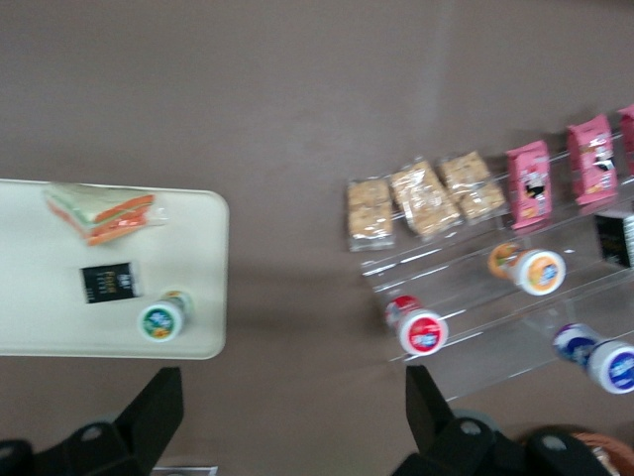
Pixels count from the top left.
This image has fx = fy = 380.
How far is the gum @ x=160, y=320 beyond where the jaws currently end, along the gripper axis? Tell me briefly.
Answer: 13.6 inches in the pointing direction.
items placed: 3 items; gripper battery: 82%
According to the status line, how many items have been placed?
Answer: The status line says 3 items have been placed.
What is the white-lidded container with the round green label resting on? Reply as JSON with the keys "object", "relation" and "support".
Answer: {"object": "white-lidded container with green label", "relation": "on", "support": "white tray"}
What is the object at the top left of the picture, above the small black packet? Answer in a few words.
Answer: a wrapped triangular sandwich
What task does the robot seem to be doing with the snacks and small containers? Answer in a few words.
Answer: moving items between rack and tray
